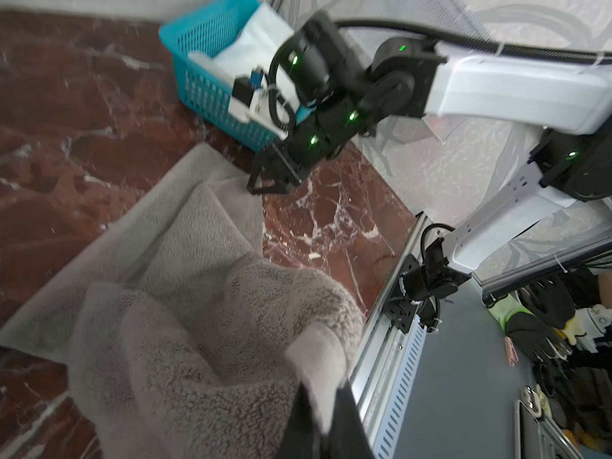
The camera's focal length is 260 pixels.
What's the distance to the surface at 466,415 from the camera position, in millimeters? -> 495 mm.
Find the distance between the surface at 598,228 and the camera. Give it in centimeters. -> 56 cm.
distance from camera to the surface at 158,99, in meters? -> 0.47 m.
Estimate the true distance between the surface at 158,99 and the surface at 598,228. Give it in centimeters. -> 98 cm.
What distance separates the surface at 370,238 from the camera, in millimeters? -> 600 mm.
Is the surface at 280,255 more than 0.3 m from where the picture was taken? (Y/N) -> Y.
